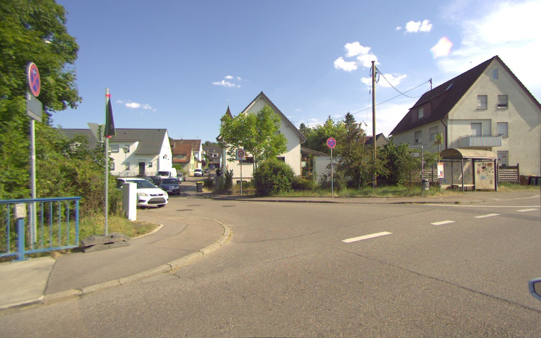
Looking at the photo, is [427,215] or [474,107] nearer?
[427,215]

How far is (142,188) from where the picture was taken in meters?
13.5

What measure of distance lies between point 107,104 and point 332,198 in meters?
12.1

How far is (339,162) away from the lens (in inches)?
775

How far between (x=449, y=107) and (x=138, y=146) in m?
47.2

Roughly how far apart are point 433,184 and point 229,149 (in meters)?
20.0

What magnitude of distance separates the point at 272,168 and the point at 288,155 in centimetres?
1224

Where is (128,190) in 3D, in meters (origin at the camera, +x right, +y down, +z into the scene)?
(-4.39, 0.58, 8.44)

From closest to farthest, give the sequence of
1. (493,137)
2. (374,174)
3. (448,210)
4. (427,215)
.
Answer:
(427,215), (448,210), (374,174), (493,137)

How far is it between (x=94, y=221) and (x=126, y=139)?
4699 centimetres

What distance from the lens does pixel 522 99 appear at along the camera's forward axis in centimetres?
2724

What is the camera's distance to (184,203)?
15.4 meters

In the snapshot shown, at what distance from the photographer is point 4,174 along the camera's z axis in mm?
6868

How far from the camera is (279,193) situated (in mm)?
19146

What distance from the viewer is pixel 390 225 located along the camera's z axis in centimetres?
781

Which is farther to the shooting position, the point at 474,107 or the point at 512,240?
the point at 474,107

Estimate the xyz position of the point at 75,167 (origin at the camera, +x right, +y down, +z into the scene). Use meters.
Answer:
(-5.49, -0.10, 7.73)

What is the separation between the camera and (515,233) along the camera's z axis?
6919 mm

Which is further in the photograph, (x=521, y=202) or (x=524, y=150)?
(x=524, y=150)

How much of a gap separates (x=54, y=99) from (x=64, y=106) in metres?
3.17

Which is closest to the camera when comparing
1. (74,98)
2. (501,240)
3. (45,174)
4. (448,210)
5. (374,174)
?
(501,240)

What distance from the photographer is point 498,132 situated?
2605cm

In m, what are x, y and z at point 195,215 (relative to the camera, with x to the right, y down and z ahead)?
(-2.66, 1.48, 9.58)
